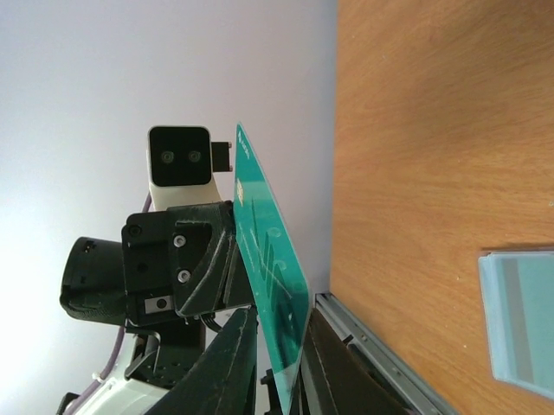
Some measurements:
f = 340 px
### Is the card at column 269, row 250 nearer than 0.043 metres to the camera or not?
No

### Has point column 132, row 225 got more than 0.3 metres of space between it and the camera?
No

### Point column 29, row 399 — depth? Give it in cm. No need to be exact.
68 centimetres

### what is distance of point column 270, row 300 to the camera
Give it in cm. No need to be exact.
10 centimetres

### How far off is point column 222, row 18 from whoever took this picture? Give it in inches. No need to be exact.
27 inches

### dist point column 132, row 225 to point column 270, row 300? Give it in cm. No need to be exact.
14 centimetres

